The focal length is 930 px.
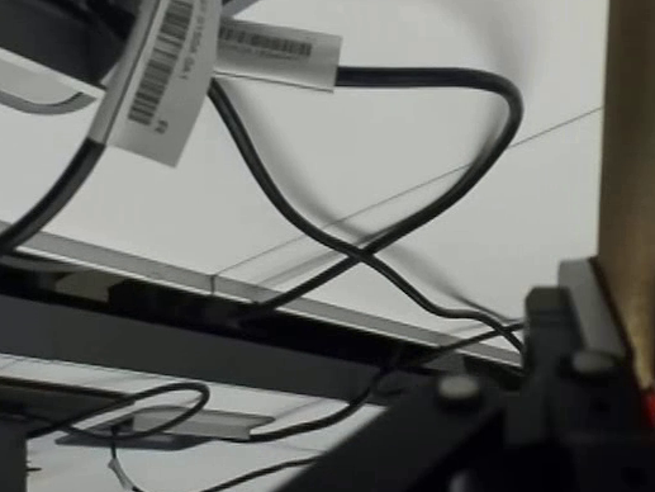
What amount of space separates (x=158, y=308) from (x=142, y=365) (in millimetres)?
50

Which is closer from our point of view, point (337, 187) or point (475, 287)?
point (337, 187)

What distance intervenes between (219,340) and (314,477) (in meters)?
0.742

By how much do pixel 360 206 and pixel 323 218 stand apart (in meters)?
0.025

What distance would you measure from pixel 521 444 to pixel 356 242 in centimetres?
45.8

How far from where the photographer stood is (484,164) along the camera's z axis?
0.463m

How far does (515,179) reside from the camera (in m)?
0.507

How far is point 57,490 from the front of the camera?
4.103ft

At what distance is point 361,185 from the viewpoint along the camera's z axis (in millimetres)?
498

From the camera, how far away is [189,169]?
1.509 feet

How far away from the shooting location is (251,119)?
419mm

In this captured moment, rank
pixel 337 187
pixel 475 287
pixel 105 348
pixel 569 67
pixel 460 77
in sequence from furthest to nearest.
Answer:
1. pixel 105 348
2. pixel 475 287
3. pixel 337 187
4. pixel 569 67
5. pixel 460 77

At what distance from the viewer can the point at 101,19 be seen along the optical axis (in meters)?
0.308

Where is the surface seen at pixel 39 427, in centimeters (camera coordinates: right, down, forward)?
(-23.8, 15.2, 83.1)

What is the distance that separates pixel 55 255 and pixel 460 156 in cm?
22.5

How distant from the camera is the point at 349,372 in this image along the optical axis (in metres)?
0.969

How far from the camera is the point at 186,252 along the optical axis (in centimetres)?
56.5

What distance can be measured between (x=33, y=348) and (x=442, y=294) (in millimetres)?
292

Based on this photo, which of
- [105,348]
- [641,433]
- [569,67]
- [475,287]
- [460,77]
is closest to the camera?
[641,433]

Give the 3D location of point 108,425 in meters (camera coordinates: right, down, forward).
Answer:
(-0.205, 0.170, 0.934)

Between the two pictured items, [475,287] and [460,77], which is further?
[475,287]

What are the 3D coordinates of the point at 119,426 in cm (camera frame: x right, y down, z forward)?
(-19.6, 17.3, 94.1)

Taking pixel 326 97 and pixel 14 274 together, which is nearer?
pixel 326 97
